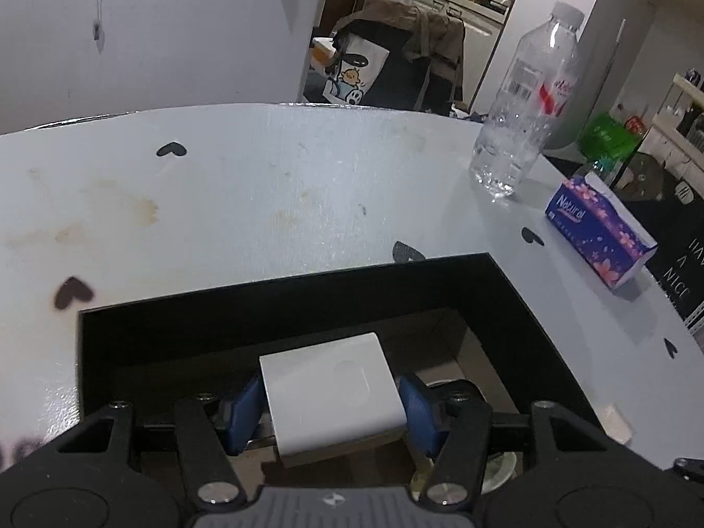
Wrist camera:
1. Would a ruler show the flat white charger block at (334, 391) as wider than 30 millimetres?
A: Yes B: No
A: Yes
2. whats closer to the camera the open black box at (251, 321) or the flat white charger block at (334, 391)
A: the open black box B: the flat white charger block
B: the flat white charger block
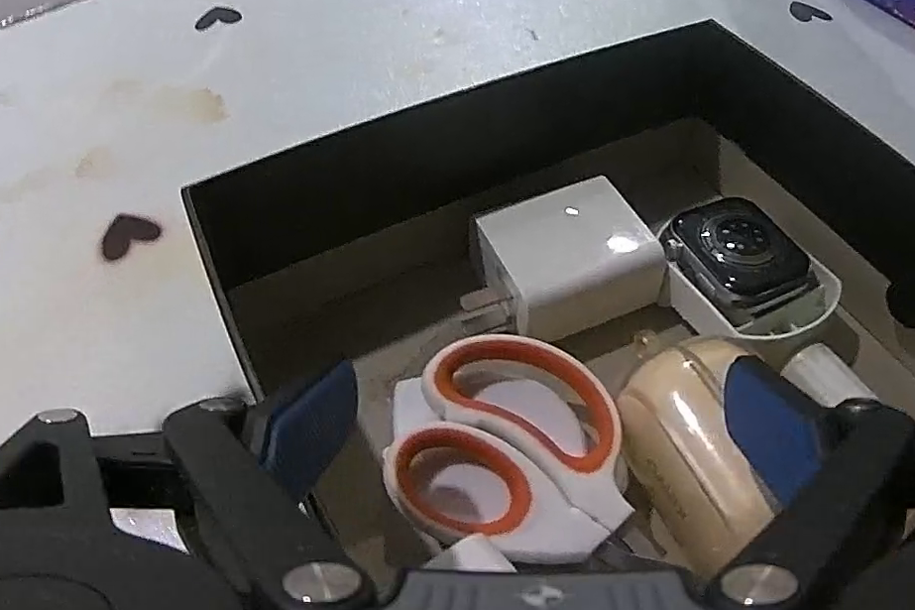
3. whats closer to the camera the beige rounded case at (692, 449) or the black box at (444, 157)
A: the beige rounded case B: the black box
A: the beige rounded case
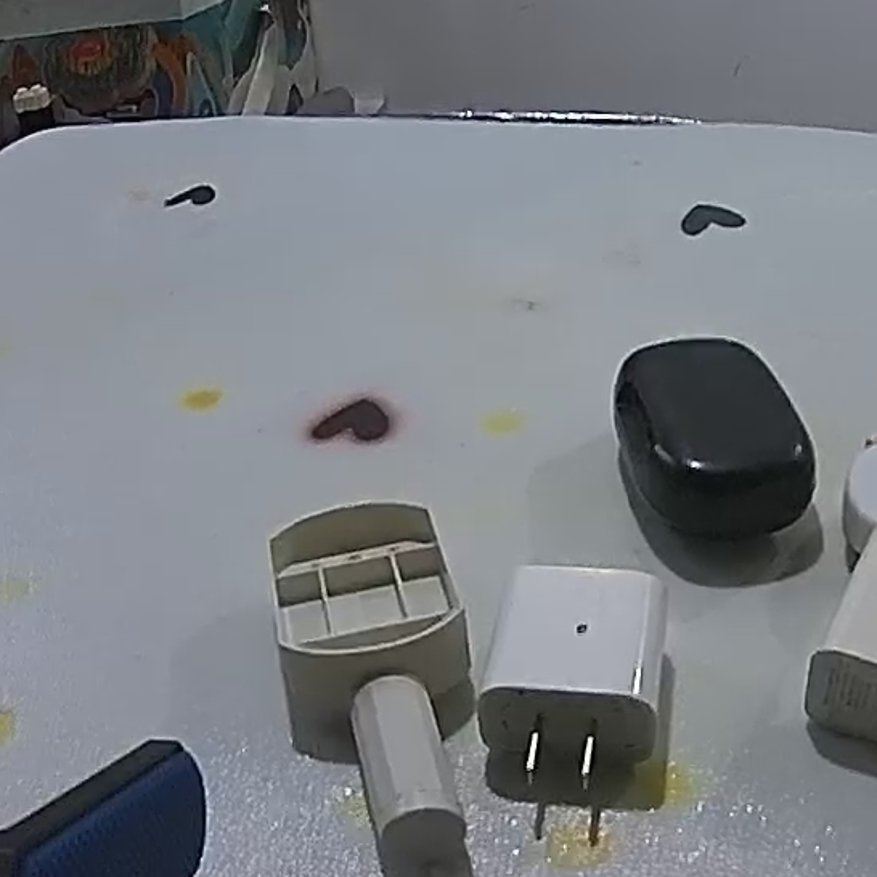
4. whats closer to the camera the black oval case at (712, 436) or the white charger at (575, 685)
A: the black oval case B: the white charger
B: the white charger
